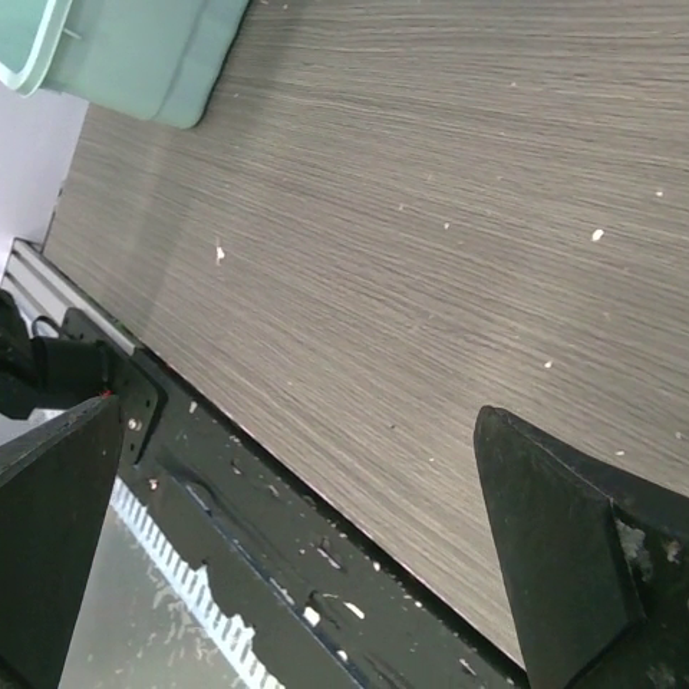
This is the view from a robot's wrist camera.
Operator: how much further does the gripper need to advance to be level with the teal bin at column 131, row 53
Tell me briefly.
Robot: About 14.1 inches, forward only.
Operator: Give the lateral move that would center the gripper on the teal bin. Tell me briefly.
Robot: 4.9 inches to the left.
